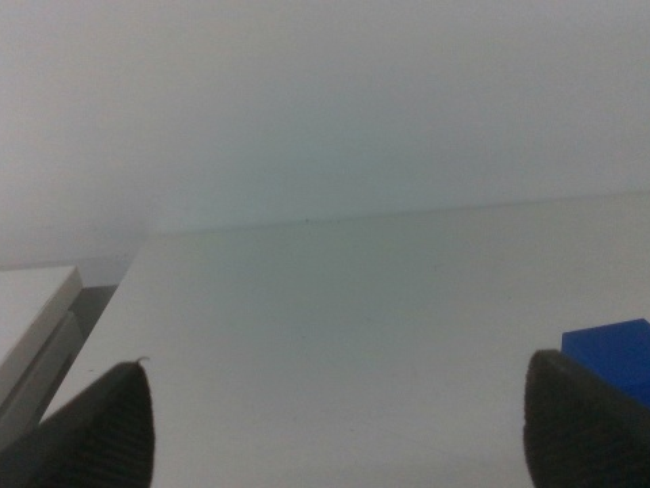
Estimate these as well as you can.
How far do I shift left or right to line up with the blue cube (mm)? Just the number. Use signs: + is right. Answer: 162
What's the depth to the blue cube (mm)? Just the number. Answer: 332
